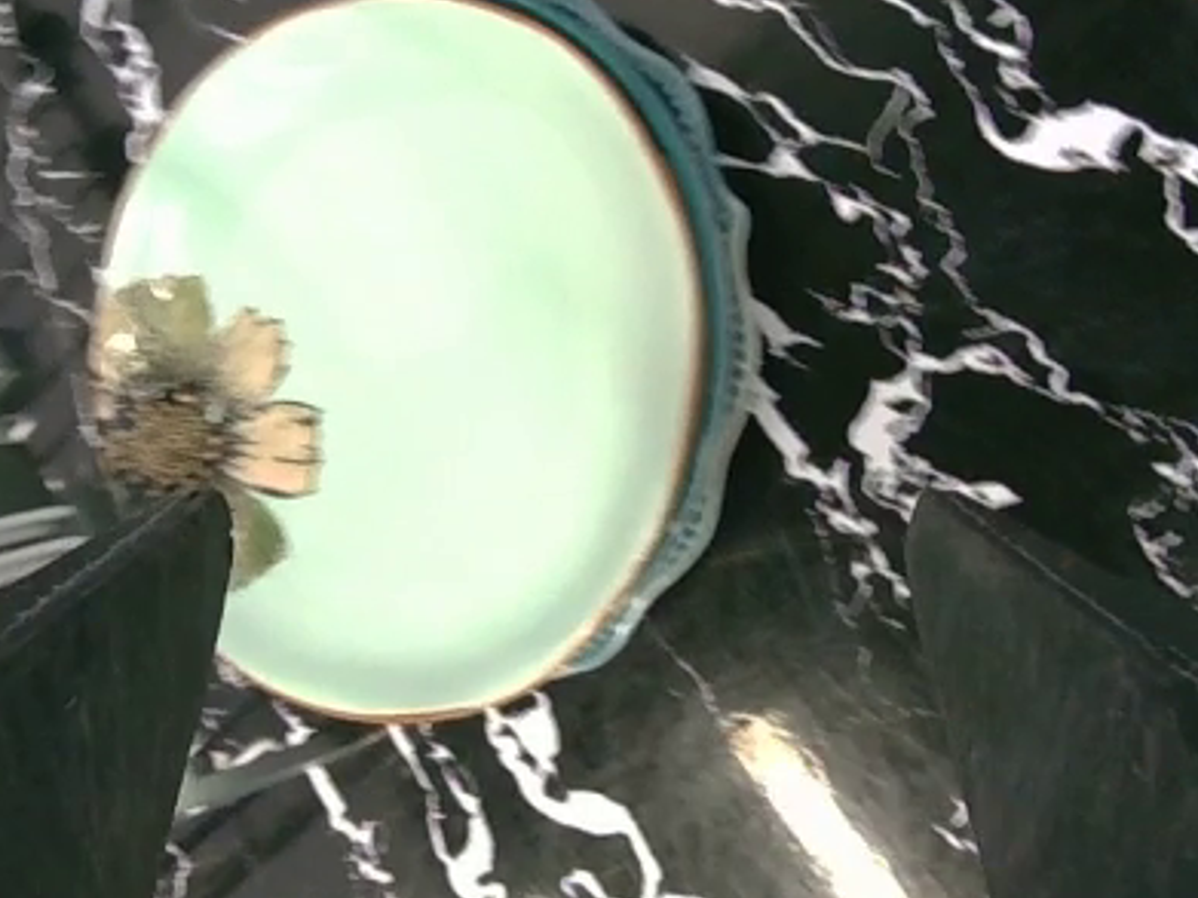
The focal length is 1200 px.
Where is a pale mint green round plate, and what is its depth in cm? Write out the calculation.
Location: (405, 182)
Edges: (317, 6), (533, 683)
Size in pixels = sqrt((533 - 317)^2 + (683 - 6)^2) = 711 px
Physical size: about 19.2 cm
Depth = focal length * physical size / size in pixels = 1200 * 19.2 / 711 = 32.4 cm
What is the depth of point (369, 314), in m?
0.346
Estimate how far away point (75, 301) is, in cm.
43.6
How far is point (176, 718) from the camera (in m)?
0.131
